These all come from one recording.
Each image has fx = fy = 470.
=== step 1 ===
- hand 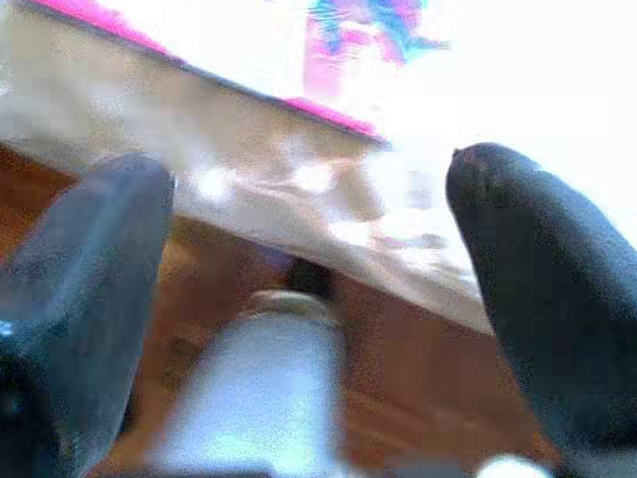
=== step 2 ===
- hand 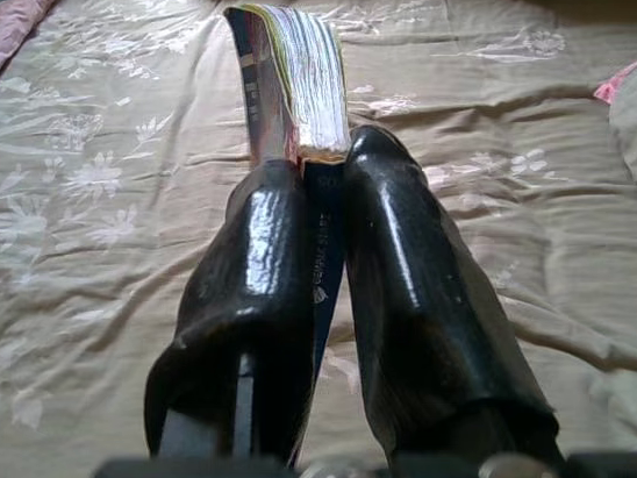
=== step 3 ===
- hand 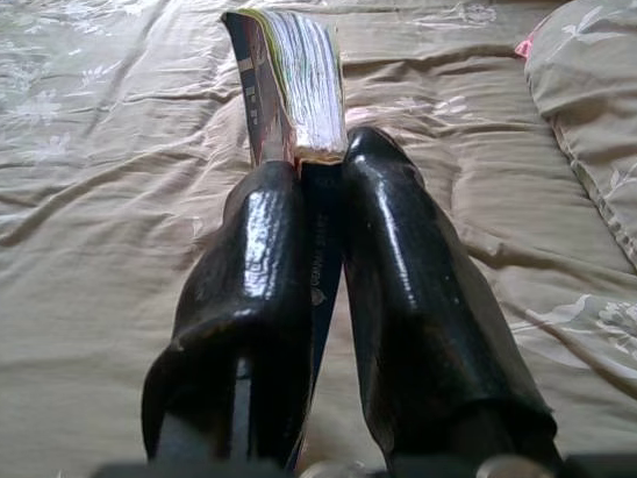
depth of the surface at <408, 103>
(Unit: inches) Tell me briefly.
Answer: 23.5 inches or so.
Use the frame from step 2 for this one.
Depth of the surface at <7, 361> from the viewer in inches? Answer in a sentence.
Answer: It's roughly 17.4 inches from the lens.
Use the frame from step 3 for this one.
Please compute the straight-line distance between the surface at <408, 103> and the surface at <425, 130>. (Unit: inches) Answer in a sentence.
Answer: My estimate is 2.5 inches.
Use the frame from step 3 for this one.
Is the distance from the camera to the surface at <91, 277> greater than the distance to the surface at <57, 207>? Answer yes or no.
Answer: no
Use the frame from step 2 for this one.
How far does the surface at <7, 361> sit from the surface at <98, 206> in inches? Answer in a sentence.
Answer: I get 8.1 inches.
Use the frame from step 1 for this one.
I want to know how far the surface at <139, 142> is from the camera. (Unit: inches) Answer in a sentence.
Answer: It's 9.7 inches away.
